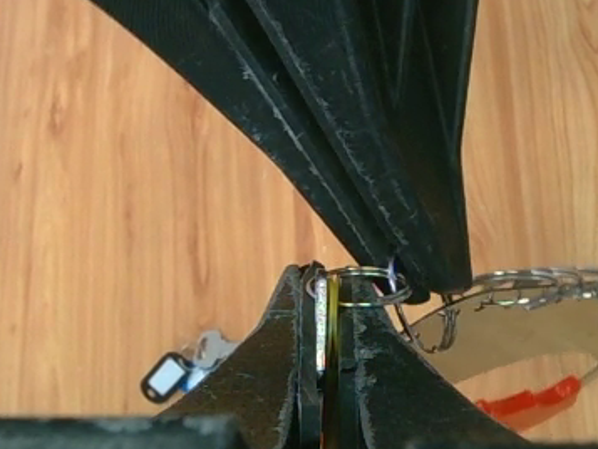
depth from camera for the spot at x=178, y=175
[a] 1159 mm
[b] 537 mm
[b]
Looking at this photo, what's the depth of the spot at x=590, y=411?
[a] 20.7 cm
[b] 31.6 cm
[b]
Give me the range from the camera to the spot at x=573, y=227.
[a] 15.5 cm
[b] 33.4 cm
[b]
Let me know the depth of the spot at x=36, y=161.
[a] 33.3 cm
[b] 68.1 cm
[b]
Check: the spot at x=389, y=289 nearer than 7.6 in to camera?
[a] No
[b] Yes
[b]
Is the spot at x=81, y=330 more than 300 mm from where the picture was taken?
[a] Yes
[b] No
[a]
